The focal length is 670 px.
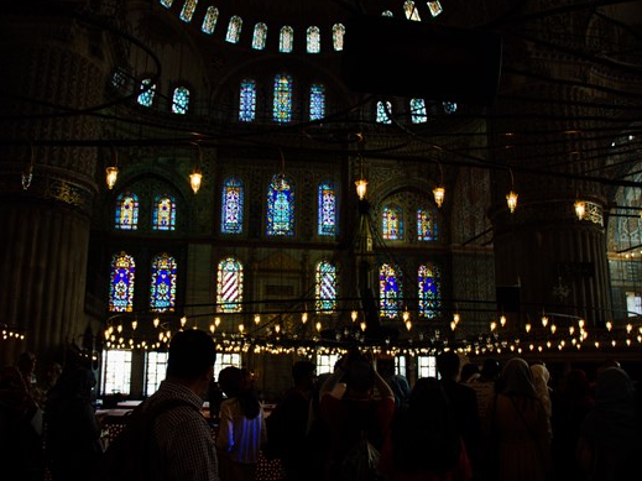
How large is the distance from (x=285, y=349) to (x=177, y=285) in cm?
598

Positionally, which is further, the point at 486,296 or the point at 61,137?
the point at 486,296

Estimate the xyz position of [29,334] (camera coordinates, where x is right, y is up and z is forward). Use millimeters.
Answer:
(-7924, -2552, 17927)

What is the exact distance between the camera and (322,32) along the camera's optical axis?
32604 mm

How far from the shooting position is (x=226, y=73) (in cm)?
3154

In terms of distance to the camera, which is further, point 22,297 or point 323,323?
point 323,323

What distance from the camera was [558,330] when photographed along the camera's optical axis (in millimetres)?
19749

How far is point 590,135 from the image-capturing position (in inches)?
841

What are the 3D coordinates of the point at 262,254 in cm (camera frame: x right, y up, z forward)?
(-264, -62, 3025)

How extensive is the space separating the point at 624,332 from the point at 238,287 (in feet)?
51.9

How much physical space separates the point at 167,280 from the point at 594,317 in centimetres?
1740

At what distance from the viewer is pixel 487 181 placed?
2896 centimetres

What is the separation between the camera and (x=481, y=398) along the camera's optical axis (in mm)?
6697

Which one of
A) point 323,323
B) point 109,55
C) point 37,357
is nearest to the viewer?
point 37,357

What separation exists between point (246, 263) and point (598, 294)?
1524 cm

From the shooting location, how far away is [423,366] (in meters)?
31.2

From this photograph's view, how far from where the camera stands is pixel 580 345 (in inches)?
823

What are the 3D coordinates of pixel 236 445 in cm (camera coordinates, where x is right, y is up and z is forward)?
(-72, -175, 569)

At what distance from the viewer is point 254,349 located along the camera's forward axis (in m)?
27.7

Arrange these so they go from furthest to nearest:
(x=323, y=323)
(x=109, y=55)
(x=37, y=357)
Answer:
(x=323, y=323) > (x=109, y=55) > (x=37, y=357)

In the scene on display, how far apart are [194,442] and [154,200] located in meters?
28.3

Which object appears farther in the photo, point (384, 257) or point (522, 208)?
point (384, 257)

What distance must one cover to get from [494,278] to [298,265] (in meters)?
8.94
